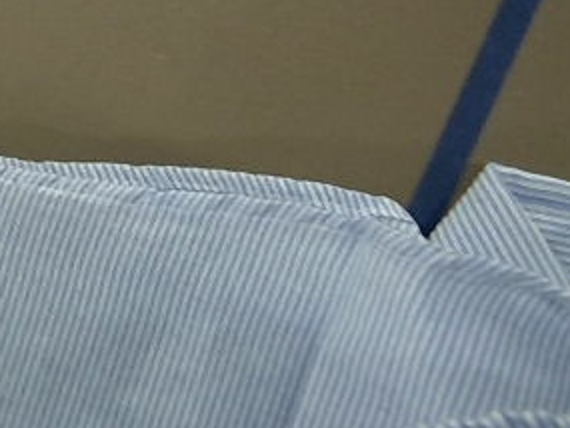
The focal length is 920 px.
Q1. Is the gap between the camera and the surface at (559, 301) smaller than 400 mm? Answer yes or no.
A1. Yes.

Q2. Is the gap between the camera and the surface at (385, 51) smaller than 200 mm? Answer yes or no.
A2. No.

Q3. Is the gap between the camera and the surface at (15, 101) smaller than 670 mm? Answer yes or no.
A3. Yes.

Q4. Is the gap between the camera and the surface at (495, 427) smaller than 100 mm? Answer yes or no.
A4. No.

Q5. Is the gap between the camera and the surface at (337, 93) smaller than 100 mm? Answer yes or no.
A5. No.

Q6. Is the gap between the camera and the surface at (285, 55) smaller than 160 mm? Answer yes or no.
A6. No.

